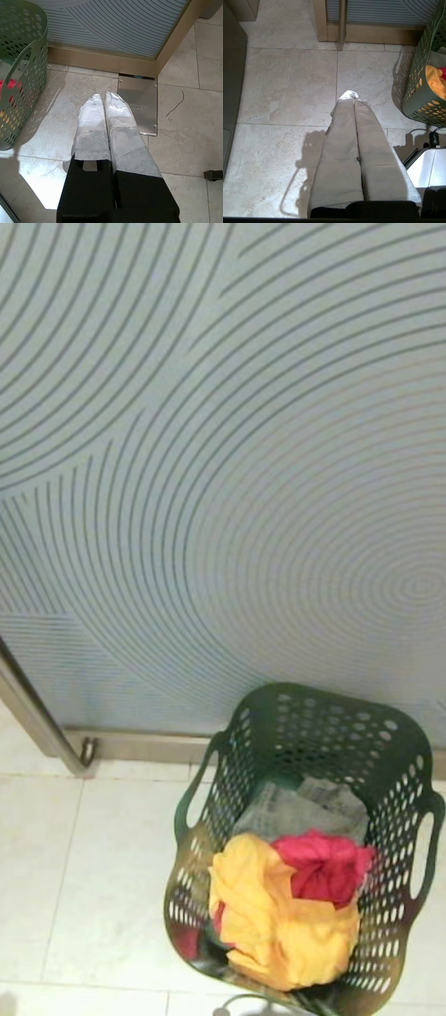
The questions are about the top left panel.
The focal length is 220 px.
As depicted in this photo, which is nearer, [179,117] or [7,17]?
[7,17]

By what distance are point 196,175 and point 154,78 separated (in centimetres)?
39.1

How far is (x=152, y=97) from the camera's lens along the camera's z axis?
89.1 centimetres

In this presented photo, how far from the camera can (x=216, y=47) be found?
3.379ft

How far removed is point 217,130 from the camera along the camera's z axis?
2.920ft

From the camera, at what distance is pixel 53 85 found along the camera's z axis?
843 millimetres

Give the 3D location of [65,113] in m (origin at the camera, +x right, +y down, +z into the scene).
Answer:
(-0.168, 0.005, 0.809)

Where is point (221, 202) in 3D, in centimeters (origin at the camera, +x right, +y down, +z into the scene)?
(36.9, 30.7, 80.3)

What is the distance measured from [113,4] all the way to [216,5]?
66.5 cm

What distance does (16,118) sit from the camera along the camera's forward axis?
62.0 cm

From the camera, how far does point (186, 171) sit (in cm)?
82.2

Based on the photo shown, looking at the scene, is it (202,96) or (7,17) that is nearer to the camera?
(7,17)

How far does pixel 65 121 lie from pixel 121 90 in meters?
0.250

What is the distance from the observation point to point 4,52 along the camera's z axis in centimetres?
78.8

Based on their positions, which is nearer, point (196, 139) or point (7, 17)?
point (7, 17)

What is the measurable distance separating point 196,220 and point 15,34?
2.795 ft

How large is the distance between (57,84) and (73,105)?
0.108m

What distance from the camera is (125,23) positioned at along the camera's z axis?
0.663 metres

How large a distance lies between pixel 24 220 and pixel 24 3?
0.634 meters

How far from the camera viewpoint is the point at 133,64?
0.844 meters

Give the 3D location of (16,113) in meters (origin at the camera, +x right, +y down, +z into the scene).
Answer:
(-0.266, 0.005, 0.600)
